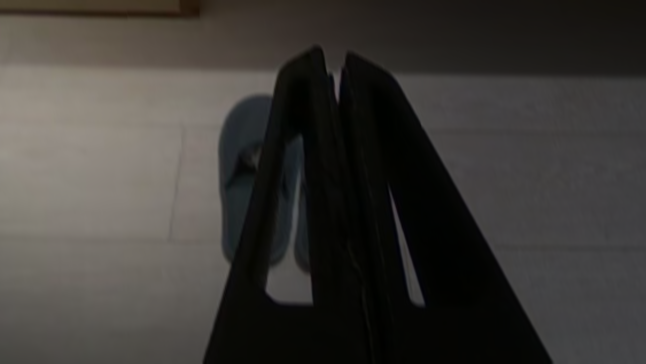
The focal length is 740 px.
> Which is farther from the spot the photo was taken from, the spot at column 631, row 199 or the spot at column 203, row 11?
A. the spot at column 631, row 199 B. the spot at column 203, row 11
B.
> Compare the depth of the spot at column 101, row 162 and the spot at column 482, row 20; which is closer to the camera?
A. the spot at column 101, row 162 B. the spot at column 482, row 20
A.
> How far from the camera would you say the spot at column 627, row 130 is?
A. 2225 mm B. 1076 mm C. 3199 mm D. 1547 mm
B.
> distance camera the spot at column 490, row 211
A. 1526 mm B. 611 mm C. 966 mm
C.
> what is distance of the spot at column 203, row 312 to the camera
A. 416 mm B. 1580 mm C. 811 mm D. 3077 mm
C.
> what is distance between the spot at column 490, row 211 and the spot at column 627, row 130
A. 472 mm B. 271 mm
B.
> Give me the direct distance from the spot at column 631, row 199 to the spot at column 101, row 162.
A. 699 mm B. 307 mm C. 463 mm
A.
